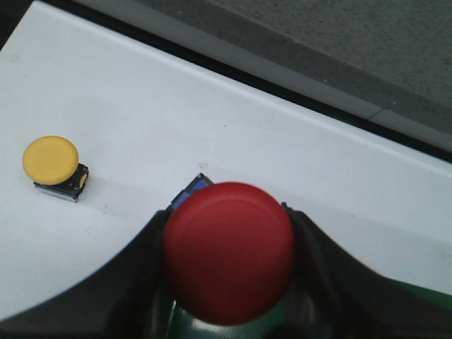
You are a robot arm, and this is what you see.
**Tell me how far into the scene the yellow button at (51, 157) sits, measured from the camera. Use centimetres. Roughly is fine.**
about 26 cm

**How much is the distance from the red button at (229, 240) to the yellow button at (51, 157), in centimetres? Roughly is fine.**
about 20 cm

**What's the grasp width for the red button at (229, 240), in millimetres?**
about 39 mm

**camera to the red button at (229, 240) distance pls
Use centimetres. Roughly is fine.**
about 10 cm

